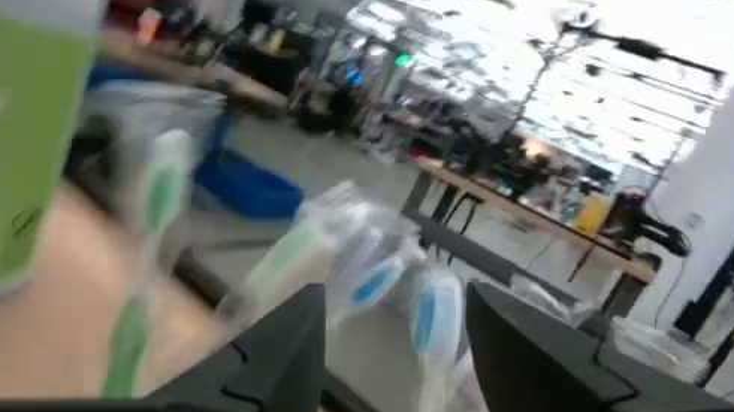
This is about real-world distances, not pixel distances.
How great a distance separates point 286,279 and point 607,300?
264.6 centimetres

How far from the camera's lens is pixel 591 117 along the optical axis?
4.508 meters

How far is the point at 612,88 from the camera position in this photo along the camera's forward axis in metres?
4.412

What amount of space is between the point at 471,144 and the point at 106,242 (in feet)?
8.201

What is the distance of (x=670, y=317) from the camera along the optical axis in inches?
176.46

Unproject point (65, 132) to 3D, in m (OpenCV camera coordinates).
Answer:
(-0.193, -0.047, 0.300)

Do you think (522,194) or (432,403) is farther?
(522,194)

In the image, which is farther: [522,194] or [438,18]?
[438,18]

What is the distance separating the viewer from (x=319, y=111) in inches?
224.65

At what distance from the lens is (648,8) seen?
163.98 inches

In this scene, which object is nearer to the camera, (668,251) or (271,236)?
(668,251)

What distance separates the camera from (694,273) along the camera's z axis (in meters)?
4.446

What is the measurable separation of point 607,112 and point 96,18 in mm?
4838

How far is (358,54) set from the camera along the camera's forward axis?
5506mm

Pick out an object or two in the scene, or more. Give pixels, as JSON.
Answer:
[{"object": "toothbrush heads", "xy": [369, 284]}]

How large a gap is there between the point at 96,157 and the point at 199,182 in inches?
104.04

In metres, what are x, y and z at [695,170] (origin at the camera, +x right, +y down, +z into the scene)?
(2.849, -0.302, 4.262)

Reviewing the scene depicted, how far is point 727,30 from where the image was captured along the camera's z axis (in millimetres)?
3994
